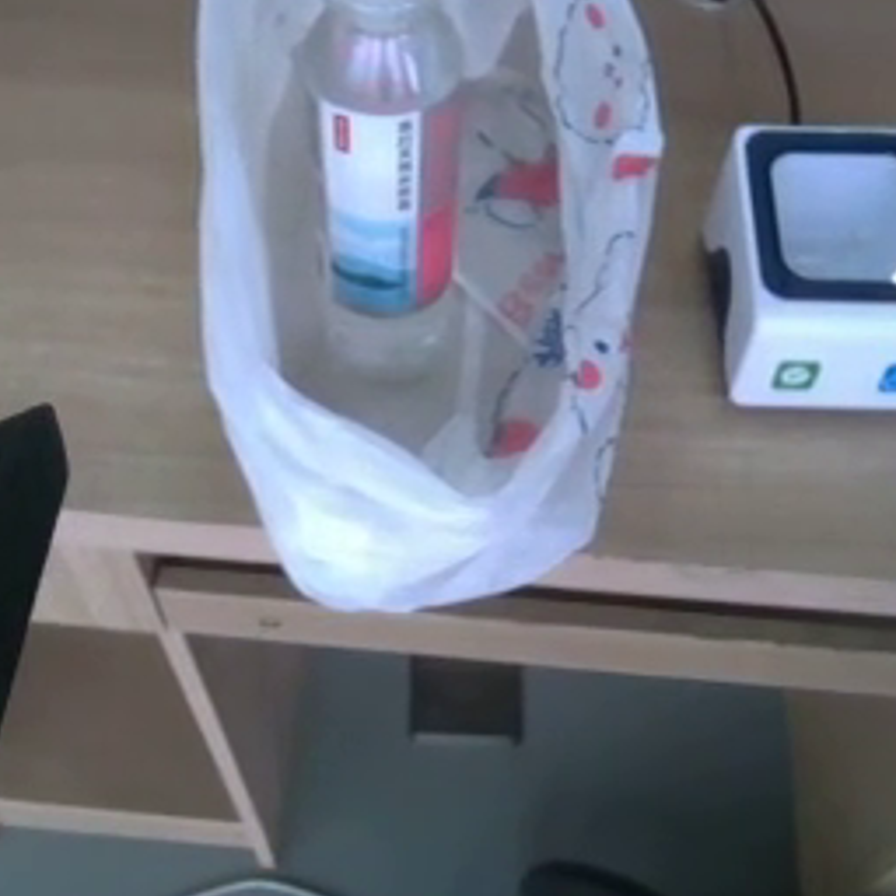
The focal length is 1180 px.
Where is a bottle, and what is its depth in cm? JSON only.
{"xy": [383, 57], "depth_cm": 37.4}
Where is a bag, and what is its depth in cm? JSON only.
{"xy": [421, 519], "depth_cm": 39.7}
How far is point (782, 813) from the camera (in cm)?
110.2
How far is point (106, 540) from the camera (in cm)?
48.6
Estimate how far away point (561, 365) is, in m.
0.507
